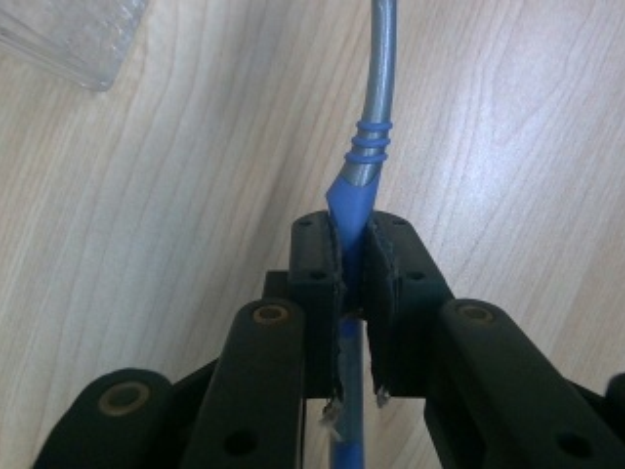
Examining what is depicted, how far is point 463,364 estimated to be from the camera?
0.063 meters

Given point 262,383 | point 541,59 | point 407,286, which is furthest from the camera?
point 541,59

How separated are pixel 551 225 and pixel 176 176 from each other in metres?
0.134

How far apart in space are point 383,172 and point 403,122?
19mm

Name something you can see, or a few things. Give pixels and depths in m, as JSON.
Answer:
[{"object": "tabletop", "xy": [579, 147], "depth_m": 0.148}]

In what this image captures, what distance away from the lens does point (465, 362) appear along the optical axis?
0.204 feet

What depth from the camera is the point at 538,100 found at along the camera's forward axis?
14.8 cm

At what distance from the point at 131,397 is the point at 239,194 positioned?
0.326 ft

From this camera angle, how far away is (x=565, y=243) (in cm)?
15.0

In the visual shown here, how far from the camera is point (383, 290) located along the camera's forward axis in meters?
0.084

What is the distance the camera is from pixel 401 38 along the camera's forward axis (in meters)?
0.147

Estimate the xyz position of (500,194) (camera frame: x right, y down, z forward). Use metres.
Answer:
(0.066, -0.014, 0.149)

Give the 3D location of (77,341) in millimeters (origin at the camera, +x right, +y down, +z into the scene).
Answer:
(-87, 39, 155)

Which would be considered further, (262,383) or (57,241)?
(57,241)

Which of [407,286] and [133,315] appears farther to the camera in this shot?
[133,315]

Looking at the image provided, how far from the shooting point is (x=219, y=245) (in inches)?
5.99

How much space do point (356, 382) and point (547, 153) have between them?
106 millimetres

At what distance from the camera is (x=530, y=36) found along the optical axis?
14.7 centimetres
